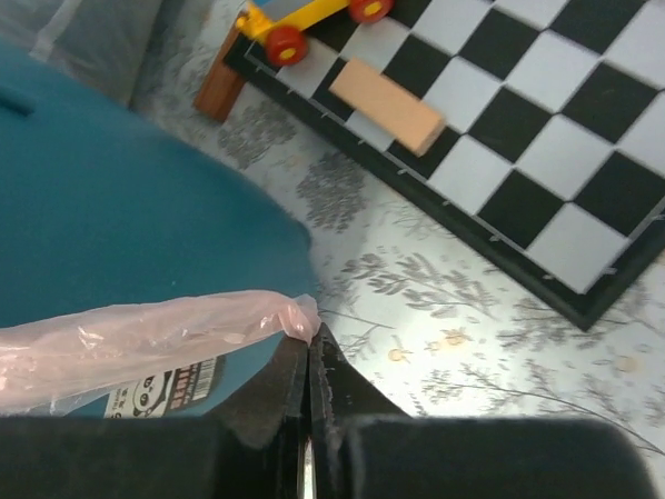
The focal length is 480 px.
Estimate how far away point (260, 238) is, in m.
0.261
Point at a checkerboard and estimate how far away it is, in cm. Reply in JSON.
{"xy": [604, 99], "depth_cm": 25.6}
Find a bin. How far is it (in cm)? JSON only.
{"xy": [80, 216], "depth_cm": 15.0}
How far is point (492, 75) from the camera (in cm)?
28.2
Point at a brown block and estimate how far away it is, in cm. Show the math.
Pixel: (397, 111)
Edge pixels: (375, 123), (401, 87)
Span in pixels = √((401 - 375)² + (123 - 87)²) = 44 px
Physical span ≈ 2.6 cm
Depth = focal length · physical span / span in pixels = 480 · 2.6 / 44 = 28.4 cm
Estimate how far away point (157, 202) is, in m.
0.189
